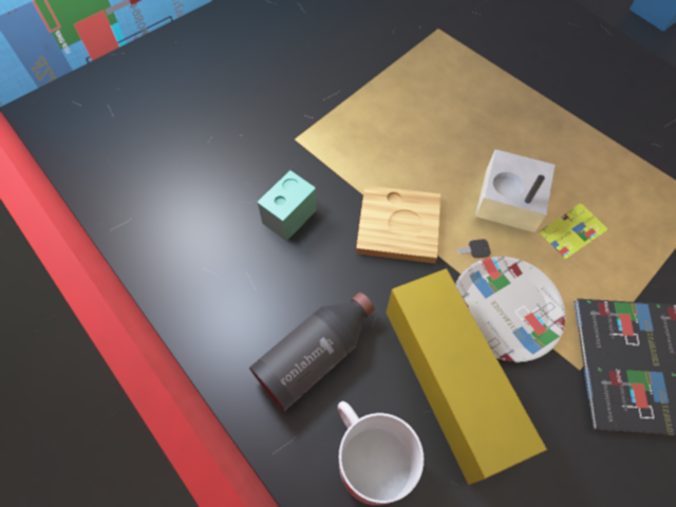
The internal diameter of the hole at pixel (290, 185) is 0.023 m.
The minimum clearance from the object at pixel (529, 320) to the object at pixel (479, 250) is 0.010 m.
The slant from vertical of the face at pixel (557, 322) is 62°.
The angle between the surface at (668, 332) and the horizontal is 0°.
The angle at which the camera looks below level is 63°.
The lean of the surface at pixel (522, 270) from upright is 64°.
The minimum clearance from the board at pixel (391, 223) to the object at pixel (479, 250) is 0.029 m.
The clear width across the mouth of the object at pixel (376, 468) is 0.083 m.
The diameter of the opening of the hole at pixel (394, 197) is 0.022 m.
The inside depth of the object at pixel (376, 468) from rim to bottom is 0.080 m.
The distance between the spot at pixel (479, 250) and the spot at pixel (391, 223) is 0.128 m.
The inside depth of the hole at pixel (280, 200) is 0.007 m.
